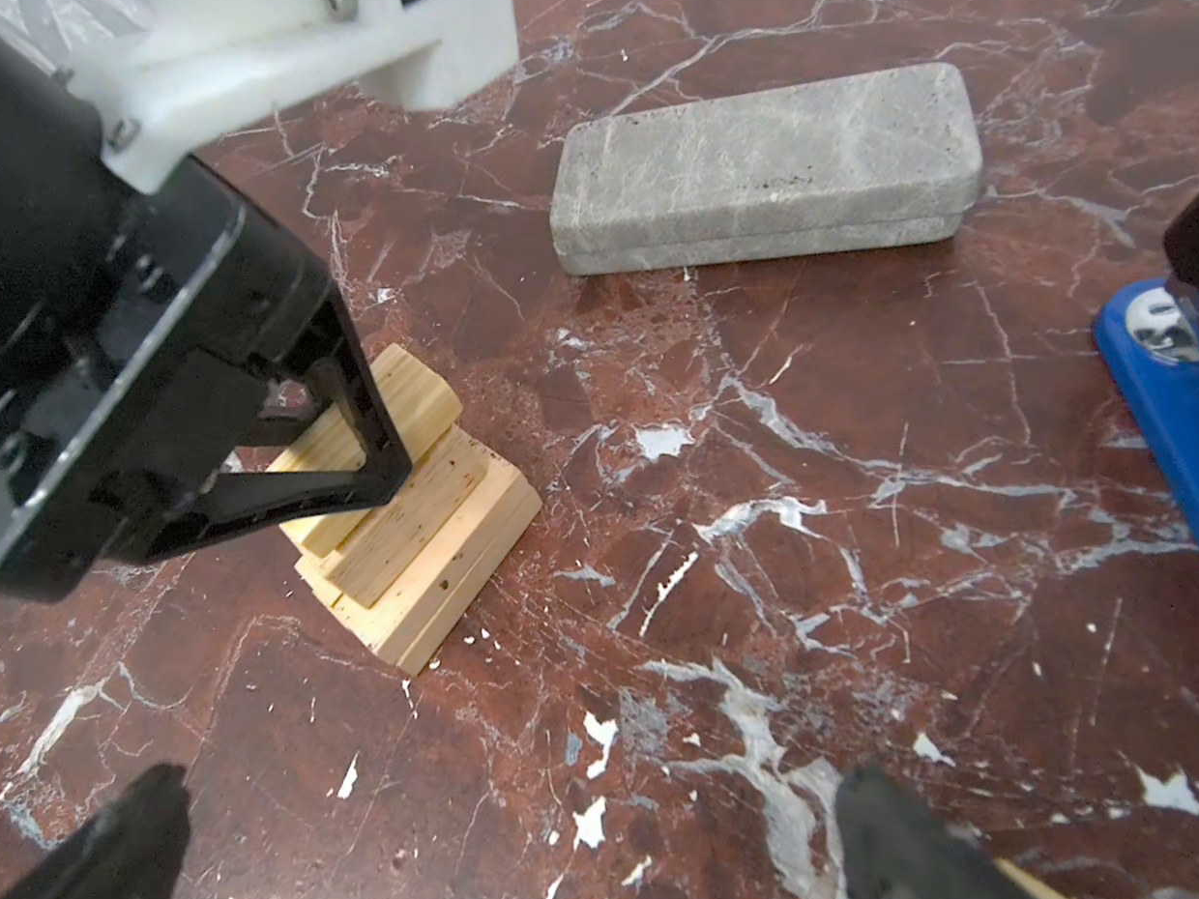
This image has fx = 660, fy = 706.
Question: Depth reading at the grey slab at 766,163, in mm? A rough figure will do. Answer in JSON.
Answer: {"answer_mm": 261}

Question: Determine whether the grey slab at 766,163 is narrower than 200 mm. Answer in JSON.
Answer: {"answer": true}

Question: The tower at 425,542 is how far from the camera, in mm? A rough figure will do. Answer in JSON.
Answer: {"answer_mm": 224}

